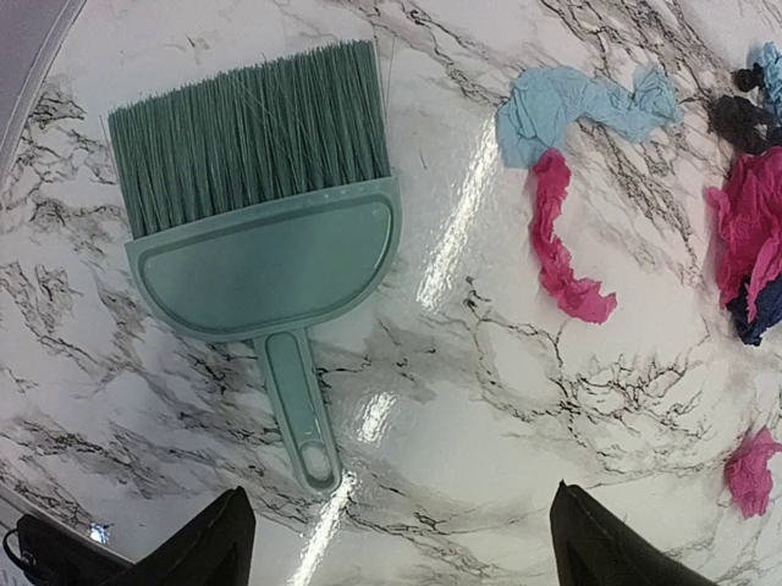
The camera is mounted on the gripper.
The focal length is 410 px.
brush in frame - Yes
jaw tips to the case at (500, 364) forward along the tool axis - No case visible
